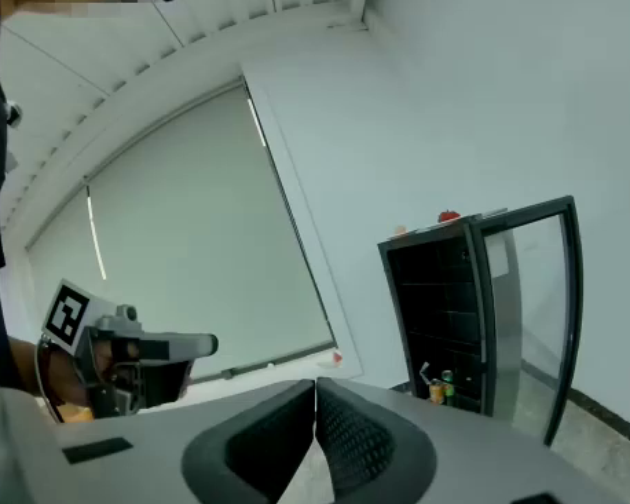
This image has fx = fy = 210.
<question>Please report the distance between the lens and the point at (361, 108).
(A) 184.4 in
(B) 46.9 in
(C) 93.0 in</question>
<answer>B</answer>
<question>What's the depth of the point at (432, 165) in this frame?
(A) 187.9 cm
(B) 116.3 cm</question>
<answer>B</answer>
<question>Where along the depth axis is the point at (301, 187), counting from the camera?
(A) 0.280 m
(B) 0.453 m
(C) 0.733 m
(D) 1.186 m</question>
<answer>D</answer>
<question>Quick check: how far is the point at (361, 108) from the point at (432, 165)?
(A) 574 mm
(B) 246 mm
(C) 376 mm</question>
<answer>A</answer>
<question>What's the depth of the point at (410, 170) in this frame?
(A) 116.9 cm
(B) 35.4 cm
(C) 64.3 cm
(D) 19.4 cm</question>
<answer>A</answer>
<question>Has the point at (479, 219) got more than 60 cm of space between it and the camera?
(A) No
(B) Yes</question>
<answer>A</answer>
